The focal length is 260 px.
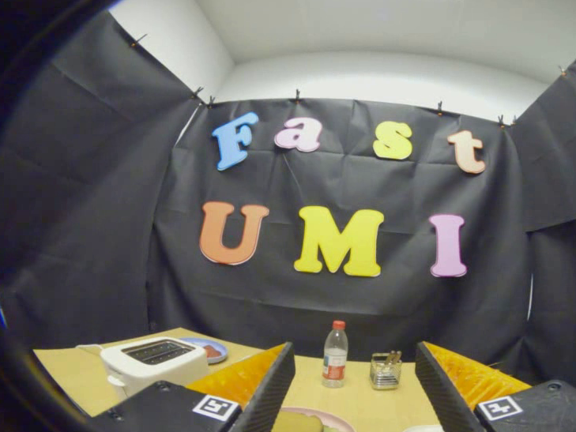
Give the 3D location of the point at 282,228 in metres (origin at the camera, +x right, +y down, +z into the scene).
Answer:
(-0.025, 0.061, 1.100)

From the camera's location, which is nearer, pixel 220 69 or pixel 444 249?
pixel 444 249

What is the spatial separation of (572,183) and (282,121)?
1.406 m

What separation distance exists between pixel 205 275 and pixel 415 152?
1.175 meters

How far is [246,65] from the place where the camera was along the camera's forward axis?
1.843 meters

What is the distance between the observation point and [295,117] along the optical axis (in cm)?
127.4

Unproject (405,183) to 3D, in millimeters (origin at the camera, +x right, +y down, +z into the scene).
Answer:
(516, -174, 1043)

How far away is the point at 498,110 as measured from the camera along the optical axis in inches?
41.49

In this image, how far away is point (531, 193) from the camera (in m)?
0.760

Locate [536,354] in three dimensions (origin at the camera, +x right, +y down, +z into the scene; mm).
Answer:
(956, 672, 493)

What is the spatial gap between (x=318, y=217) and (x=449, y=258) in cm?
59.7

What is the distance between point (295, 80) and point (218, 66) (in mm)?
823

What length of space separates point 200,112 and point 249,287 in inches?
45.61

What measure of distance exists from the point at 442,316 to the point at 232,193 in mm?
1136

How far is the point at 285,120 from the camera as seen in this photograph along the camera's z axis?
1277mm

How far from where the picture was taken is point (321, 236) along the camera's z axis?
1054 mm

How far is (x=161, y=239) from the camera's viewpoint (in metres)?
1.116

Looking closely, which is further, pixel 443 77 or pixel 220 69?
pixel 220 69

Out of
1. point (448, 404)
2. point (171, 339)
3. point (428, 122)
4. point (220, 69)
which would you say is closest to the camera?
point (448, 404)

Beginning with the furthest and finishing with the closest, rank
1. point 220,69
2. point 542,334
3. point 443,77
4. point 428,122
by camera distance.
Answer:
point 220,69, point 443,77, point 428,122, point 542,334

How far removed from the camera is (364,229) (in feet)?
3.356

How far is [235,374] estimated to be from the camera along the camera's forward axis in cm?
10.1

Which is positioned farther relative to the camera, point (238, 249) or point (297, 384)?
point (238, 249)
